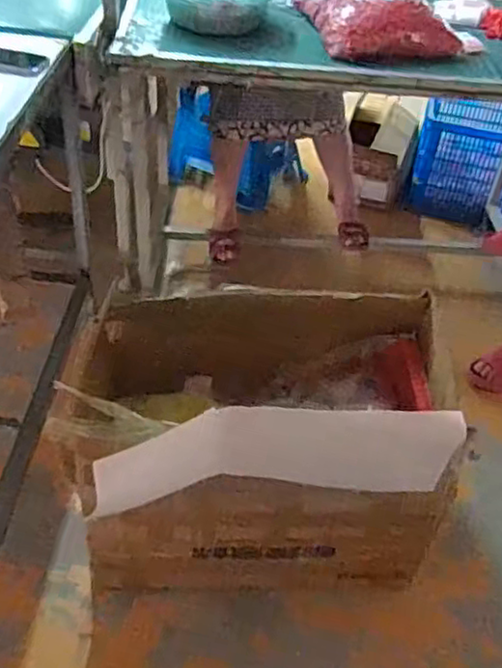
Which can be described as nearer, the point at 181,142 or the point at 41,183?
the point at 41,183

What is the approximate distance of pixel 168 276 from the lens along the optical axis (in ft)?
7.00

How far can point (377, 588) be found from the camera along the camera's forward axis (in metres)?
1.31

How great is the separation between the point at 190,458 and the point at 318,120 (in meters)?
1.38

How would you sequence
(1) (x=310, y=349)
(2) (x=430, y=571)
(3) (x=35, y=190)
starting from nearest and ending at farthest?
(2) (x=430, y=571), (1) (x=310, y=349), (3) (x=35, y=190)

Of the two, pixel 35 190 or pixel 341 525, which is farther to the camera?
pixel 35 190

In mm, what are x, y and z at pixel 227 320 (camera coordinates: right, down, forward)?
(-49, -29, 1399)

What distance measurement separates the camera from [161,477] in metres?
0.90

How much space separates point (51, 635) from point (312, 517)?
1.743 feet

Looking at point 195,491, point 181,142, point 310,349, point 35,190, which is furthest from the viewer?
point 181,142

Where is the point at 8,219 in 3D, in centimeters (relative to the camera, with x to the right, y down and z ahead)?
(-73.9, -35.1, 205.7)

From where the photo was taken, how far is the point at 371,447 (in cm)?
102.2

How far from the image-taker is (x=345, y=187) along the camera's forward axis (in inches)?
83.35

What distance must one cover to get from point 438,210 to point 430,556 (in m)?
1.49

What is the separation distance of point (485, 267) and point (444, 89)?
852mm

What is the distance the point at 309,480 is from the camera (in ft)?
3.35

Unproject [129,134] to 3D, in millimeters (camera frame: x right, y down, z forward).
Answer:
(-293, -484, 1616)

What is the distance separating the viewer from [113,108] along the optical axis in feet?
5.60

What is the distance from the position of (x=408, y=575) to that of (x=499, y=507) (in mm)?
416

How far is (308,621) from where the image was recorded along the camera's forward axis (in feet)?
4.36

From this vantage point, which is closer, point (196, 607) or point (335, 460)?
point (335, 460)

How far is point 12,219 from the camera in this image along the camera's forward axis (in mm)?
2069

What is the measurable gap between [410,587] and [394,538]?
0.467 feet
